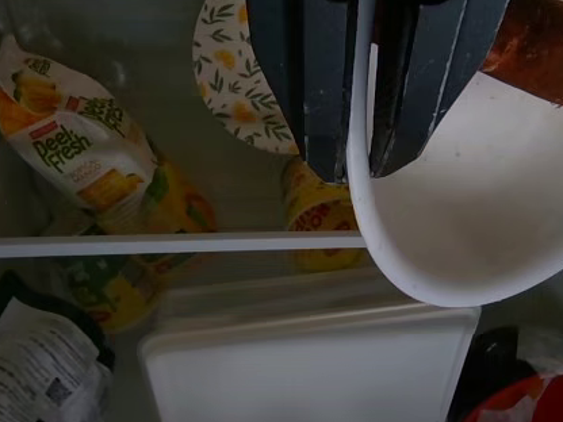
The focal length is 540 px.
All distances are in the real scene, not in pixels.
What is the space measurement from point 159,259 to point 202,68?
0.122 meters

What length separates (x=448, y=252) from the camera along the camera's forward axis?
0.452 feet

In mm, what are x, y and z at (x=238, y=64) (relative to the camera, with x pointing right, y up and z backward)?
(-25, 89, -333)

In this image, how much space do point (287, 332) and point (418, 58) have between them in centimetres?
16.6

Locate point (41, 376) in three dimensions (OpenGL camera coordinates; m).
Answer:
(-0.093, -0.065, -0.210)

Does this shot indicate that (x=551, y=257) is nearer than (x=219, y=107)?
Yes

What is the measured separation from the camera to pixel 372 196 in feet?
0.299

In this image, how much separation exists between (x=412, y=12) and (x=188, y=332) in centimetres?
17.6

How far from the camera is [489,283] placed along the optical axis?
13.1 cm

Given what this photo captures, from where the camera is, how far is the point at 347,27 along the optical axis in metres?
0.065

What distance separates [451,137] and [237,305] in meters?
0.119

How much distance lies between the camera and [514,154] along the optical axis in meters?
0.163

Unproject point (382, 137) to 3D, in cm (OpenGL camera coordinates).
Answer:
(1.6, 1.1, -8.3)

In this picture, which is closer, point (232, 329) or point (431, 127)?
point (431, 127)

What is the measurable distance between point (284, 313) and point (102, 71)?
201 millimetres

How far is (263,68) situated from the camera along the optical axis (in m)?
0.073

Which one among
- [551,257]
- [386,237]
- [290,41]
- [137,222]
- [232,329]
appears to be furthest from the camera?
[137,222]

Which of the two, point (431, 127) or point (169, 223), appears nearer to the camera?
point (431, 127)

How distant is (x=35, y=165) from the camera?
0.299 m

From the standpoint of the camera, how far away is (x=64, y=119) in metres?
0.298

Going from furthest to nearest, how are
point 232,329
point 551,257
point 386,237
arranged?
point 232,329, point 551,257, point 386,237

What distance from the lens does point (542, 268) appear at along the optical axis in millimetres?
138

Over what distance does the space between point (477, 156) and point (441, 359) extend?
115mm
